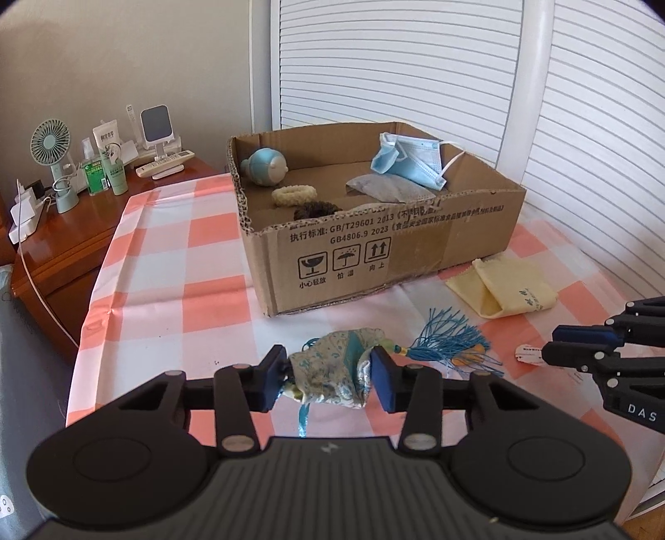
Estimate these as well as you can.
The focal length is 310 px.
For this image, determine the depth of the open cardboard box at column 395, row 249. Give it in millimeters.
around 226mm
What's the depth to the blue round toy at column 266, row 166 (millimeters)?
around 330mm
Where along the depth axis is the pale blue patterned sachet at column 333, row 376, counting from the camera (millimeters)?
around 132mm
Based on this photo, what's the distance between the pale blue patterned sachet at column 333, row 376 and the open cardboard box at column 395, row 249 (millimeters)?
around 124mm
